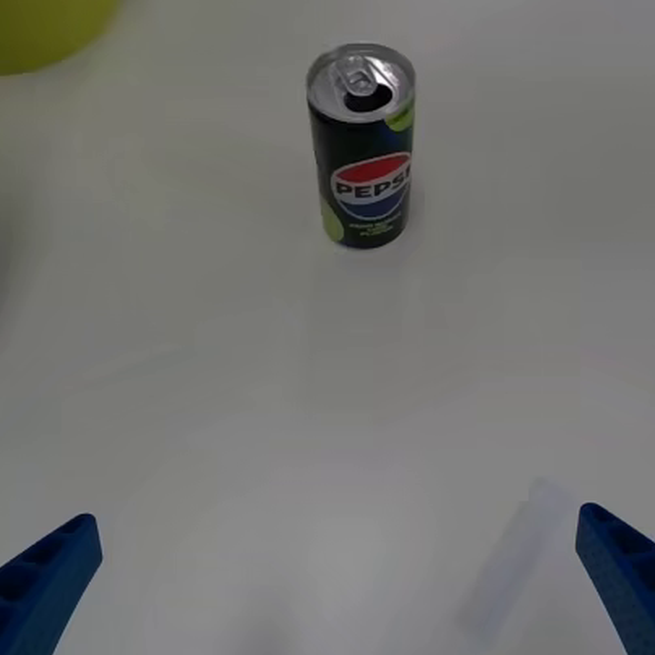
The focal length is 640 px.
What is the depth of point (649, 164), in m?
0.40
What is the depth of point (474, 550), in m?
0.30
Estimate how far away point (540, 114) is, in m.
0.42
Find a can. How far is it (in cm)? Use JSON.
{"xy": [362, 112], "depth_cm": 29.2}
